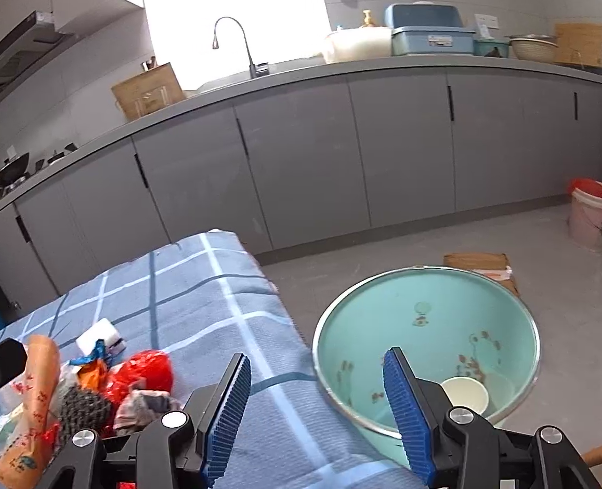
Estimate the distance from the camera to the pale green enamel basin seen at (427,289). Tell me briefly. Roughly 362 millimetres.
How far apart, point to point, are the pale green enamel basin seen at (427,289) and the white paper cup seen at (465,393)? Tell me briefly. Approximately 145 millimetres.
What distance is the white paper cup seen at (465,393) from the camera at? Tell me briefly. About 332 millimetres.
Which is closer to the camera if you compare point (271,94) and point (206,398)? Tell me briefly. Point (206,398) is in front.
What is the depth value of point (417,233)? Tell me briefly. 1386 millimetres.
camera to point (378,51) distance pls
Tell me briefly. Roughly 1036 millimetres from the viewpoint.
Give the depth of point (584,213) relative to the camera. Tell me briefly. I'd estimate 947 millimetres.
